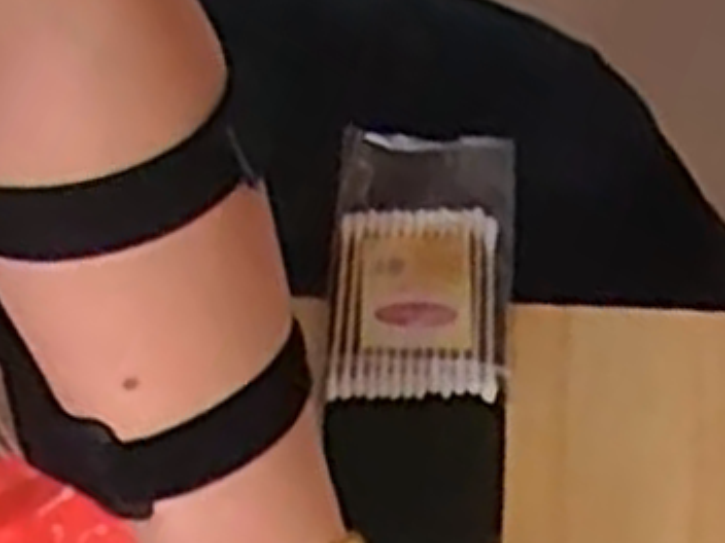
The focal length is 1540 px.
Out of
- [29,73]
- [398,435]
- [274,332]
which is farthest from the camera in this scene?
[398,435]

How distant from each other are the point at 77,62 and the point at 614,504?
10.05 inches

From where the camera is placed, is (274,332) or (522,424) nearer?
(274,332)

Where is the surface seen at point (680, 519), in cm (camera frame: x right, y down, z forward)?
(10.7, 8.3, 51.3)

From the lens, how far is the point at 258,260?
403mm

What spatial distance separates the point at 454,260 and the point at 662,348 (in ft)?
0.266

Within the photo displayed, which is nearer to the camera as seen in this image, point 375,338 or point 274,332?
point 274,332

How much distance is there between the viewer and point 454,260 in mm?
560

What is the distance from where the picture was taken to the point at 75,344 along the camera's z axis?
402 millimetres

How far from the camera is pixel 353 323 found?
547 mm

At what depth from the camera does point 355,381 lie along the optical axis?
0.538m

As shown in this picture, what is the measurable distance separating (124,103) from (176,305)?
0.059m

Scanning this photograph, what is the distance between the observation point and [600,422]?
0.531 m

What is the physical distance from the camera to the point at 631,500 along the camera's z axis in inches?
20.36

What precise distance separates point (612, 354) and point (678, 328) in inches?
1.05

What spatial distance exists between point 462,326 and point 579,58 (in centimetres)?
15.1

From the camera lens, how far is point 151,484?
16.70 inches

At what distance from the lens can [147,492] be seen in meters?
0.426

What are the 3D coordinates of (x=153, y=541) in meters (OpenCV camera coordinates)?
(-0.059, 0.076, 0.437)

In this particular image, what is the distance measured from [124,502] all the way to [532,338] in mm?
176

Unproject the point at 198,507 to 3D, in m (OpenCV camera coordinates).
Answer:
(-0.045, 0.065, 0.429)

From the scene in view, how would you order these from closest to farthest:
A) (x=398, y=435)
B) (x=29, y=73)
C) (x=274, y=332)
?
(x=29, y=73) → (x=274, y=332) → (x=398, y=435)
